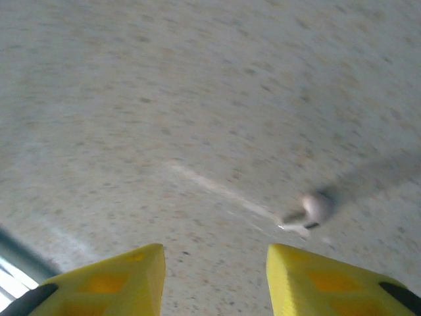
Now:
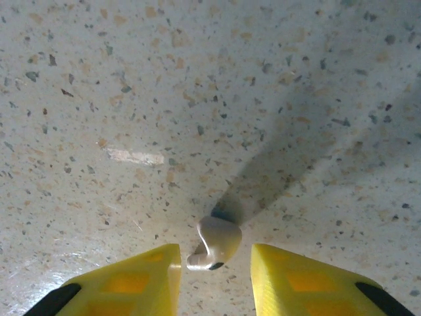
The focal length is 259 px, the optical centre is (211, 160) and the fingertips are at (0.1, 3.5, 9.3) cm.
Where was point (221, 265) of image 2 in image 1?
[317, 225]
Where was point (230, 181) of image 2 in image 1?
[340, 175]
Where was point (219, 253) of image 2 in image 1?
[316, 217]
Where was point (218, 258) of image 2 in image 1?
[315, 220]
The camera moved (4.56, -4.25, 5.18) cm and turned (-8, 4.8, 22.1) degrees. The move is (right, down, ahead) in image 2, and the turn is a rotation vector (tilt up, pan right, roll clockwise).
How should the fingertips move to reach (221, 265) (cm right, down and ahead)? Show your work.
Match in image 1: (317, 225)
Lens distortion: small
Without the rotation = (317, 225) rotated by (8, -4.8, -22.1) degrees = (301, 149)
Disparity in y = 149 − 265 = -116 px
Pixels from centre = 149 − 160 = -11 px
Depth = (focal length × move down − pixels from centre × move ahead) / disparity = (259 × (-4.25) − (-11) × 5.18) / (-116) = (-1100.75 − (-56.98)) / (-116) = -1043.77 / (-116) = 9.0 cm
Right of the camera = (x − centre x) × depth / focal length = (221 − 211) × 9.0 / 259 = 0.3 cm
Down from the camera = (y − centre y) × depth / focal length = (265 − 160) × 9.0 / 259 = 3.6 cm
Offset = (right, down, depth) − fingertips = (0.3, 3.6, 9.0) − (0.1, 3.5, 9.3) = (0.2, 0.1, -0.3) cm
Between the fingers? yes
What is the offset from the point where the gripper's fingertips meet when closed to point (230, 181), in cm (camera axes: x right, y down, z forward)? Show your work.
Match in image 1: (340, 175)
Lens distortion: small
Without the rotation = (340, 175) rotated by (8, -4.8, -22.1) degrees = (306, 95)
Disparity in y = 95 − 181 = -86 px
Pixels from centre = 95 − 160 = -65 px
Depth = (focal length × move down − pixels from centre × move ahead) / disparity = (259 × (-4.25) − (-65) × 5.18) / (-86) = (-1100.75 − (-336.7)) / (-86) = -764.05 / (-86) = 8.9 cm
Right of the camera = (x − centre x) × depth / focal length = (230 − 211) × 8.9 / 259 = 0.7 cm
Down from the camera = (y − centre y) × depth / focal length = (181 − 160) × 8.9 / 259 = 0.7 cm
Offset = (right, down, depth) − fingertips = (0.7, 0.7, 8.9) − (0.1, 3.5, 9.3) = (0.6, -2.8, -0.4) cm
Between the fingers? no
